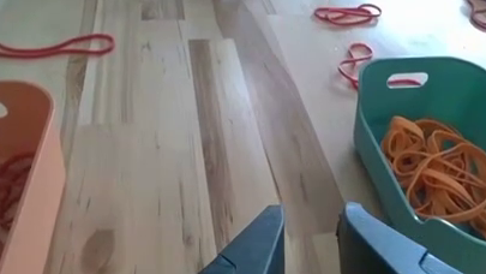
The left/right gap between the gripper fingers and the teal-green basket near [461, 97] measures 12.8 cm right.
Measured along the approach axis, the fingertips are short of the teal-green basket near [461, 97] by 19.8 cm.
